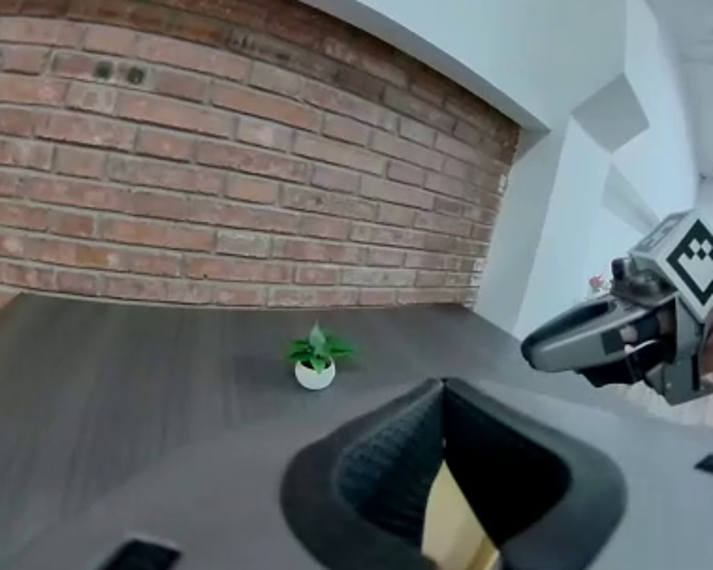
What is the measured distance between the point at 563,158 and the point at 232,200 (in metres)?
0.923

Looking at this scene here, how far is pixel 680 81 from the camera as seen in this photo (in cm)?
102.7

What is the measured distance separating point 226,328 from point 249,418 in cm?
24.6

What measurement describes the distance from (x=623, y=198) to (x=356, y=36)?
186.1cm

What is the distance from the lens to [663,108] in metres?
0.986

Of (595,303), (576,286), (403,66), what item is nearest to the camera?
(595,303)

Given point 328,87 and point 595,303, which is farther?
point 328,87

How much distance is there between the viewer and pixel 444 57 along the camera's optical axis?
492 mm

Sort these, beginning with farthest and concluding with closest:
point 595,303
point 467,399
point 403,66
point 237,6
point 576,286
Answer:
point 576,286 → point 403,66 → point 237,6 → point 595,303 → point 467,399

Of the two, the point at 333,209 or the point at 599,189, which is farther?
the point at 599,189

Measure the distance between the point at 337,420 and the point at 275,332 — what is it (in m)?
0.258

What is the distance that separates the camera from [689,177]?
1726mm

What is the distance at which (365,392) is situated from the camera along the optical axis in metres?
0.479

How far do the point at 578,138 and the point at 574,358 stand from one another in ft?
2.962

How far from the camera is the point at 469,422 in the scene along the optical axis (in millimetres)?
88

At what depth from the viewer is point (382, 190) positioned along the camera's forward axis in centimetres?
70.2

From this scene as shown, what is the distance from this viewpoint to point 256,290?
679 mm

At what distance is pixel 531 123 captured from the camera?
68.2 centimetres

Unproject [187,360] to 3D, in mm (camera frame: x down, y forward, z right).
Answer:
(129, 469, -284)

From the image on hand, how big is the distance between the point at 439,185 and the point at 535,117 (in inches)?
14.65

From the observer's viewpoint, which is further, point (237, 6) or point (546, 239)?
point (546, 239)

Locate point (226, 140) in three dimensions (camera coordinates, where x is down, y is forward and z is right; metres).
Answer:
(-0.280, 0.534, -0.277)

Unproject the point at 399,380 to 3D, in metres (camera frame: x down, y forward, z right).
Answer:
(0.178, 0.518, 0.074)
